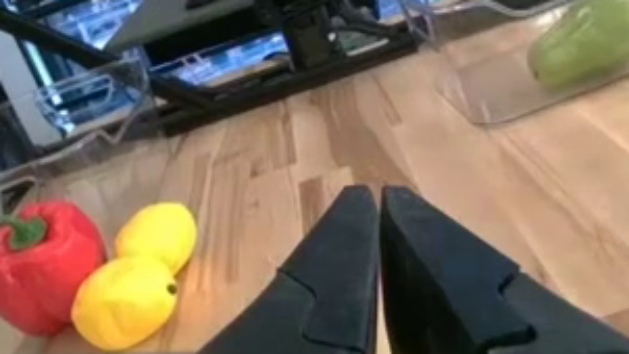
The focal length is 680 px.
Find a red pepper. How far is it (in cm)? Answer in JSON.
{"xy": [44, 253], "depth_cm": 43.5}
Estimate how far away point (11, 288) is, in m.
0.433
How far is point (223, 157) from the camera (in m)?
0.667
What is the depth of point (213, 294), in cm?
44.7
